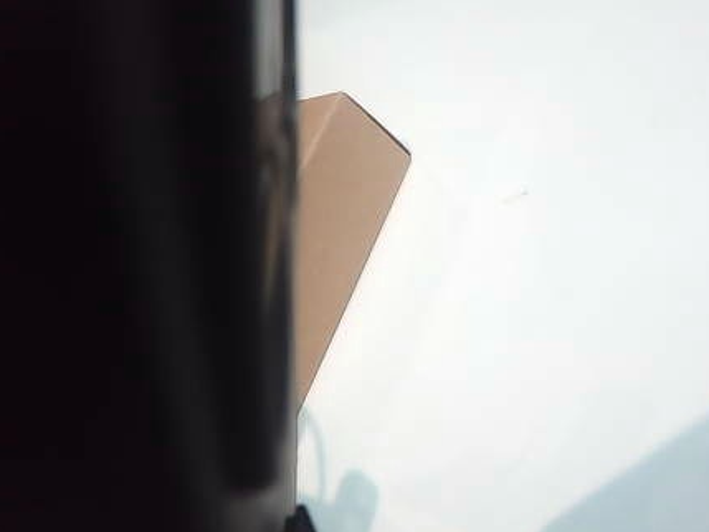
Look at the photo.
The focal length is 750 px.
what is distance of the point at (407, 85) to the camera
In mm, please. 506
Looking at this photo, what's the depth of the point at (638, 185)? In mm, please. 340
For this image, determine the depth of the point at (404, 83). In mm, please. 511
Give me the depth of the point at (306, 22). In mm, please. 672
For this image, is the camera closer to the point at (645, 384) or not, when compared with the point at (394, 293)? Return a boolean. true
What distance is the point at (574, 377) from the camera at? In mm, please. 311
